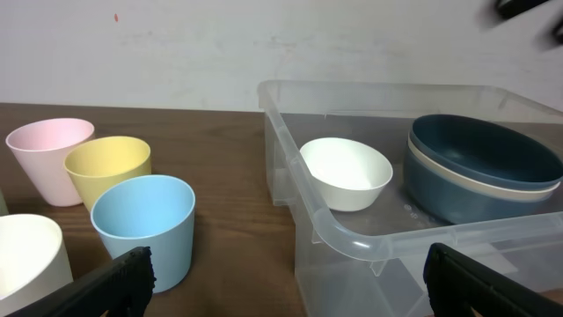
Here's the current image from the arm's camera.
How far are the gripper fingertips from the white bowl located at <350, 168>, in inches? Roughly is fine.
about 13 inches
fingers to the container located at <362, 247> how far
Measure in inches. Roughly is fine.
about 3 inches
Is the dark blue bowl located at <481, 150> on the gripper's right or left side?
right
I want to know the distance between the gripper fingertips and the small yellow cup located at <110, 159>. Measure in inches. Roughly is fine.
about 11 inches
